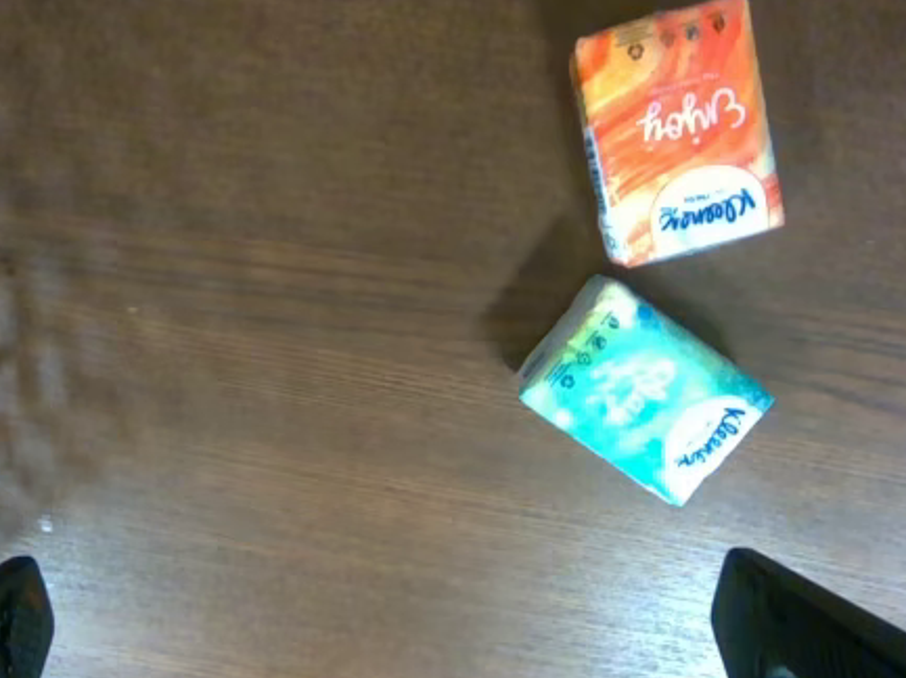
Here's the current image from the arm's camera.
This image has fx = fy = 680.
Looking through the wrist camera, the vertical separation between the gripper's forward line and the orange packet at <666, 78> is 0.06m up.
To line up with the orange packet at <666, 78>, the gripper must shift right.
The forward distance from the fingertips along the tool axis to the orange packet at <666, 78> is 0.16m.
